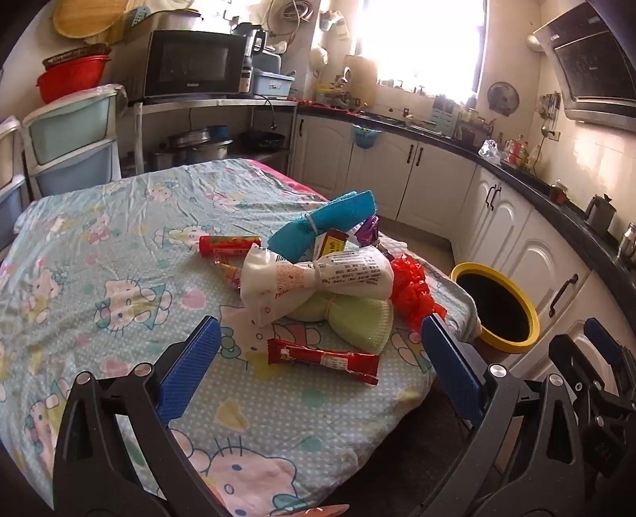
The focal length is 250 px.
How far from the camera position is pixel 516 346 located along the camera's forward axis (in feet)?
1.059

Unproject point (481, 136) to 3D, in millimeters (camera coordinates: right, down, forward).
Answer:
(1304, -930, 1458)

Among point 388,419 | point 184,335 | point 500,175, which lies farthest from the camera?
point 500,175

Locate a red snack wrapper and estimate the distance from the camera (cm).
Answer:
(323,359), 21.2 cm

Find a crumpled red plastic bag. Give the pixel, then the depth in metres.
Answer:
[412,292], 0.275 metres

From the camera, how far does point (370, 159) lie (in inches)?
59.58

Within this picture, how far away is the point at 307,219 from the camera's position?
32.2 cm

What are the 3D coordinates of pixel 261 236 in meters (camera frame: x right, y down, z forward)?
(-0.094, -0.029, 0.404)

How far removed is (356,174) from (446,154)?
2.077 feet

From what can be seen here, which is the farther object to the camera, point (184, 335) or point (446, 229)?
point (446, 229)

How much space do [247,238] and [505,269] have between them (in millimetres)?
880

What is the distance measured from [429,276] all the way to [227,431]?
37.3 cm

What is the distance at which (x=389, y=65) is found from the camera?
5.185ft

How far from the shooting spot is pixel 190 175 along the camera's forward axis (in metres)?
0.574

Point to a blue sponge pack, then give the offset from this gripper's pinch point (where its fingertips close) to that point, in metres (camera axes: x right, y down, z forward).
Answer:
(324, 227), offset (0.009, -0.069, 0.191)

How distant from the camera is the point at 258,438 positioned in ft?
0.512

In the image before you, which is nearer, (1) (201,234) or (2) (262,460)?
(2) (262,460)

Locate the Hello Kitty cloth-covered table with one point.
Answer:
(99,247)

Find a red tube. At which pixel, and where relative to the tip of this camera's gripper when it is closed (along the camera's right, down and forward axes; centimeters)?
[231,245], offset (-12.1, -4.6, 19.9)

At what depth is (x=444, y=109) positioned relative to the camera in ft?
5.113

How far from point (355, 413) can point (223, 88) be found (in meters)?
1.036

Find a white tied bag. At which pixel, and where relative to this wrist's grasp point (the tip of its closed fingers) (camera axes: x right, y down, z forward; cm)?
(314, 278), offset (-0.3, -1.0, 11.0)

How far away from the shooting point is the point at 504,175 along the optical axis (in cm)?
80.2
